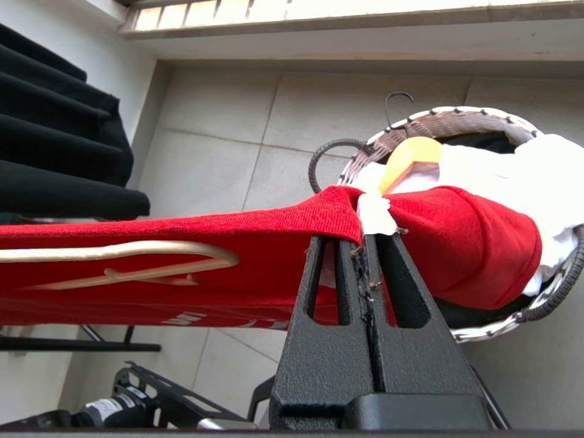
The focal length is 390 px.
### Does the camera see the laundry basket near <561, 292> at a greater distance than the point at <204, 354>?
no

